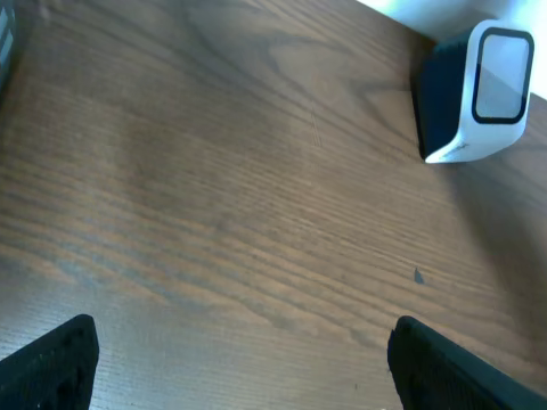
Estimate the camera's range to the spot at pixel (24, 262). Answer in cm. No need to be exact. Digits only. 25
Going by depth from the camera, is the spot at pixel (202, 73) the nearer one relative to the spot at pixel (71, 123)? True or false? False.
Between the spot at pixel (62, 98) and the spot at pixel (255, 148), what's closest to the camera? spot at pixel (62, 98)
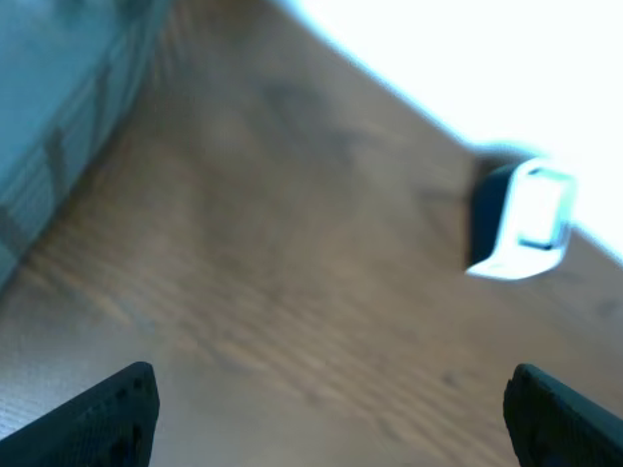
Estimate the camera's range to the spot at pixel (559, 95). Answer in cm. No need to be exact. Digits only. 42
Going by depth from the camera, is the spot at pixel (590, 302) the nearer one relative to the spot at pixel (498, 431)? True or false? False.
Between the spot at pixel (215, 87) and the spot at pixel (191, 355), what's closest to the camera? spot at pixel (191, 355)
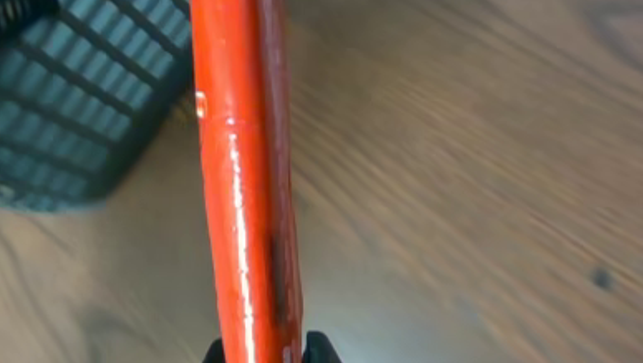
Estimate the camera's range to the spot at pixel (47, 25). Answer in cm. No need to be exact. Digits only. 38
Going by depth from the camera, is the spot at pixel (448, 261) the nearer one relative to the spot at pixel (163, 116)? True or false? True.
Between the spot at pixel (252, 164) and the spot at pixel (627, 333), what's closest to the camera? spot at pixel (252, 164)
